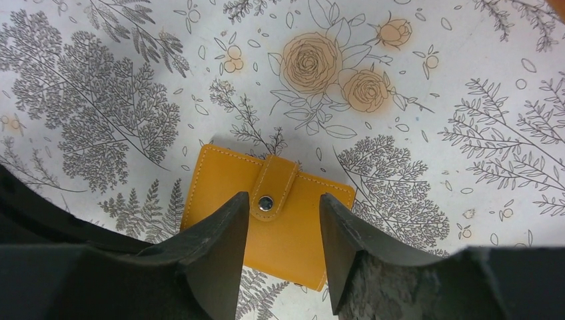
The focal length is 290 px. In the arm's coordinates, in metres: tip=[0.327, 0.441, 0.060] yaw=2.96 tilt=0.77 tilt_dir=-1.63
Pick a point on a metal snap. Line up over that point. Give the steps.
Metal snap: at (265, 201)
Spot straight below the gripper: (290, 186)
Gap right in the picture ≈ -0.016 m
Gap up in the picture ≈ -0.009 m
Picture right, in the arm's axes = (cos(yaw), sin(yaw)) = (cos(2.96), sin(2.96)) = (-0.984, 0.181)
Picture up, in the arm's axes = (-sin(yaw), cos(yaw)) = (-0.181, -0.984)
Move = gap right · picture right + gap up · picture up = -0.016 · (-0.984, 0.181) + (-0.009) · (-0.181, -0.984) = (0.017, 0.006) m
Goal = tip + move = (0.327, 0.441) + (0.017, 0.006) = (0.344, 0.447) m
Length of the move = √(0.017² + 0.006²) = 0.018 m
Lined up before moving (within 0.02 m)? 0.018 < 0.02, so yes
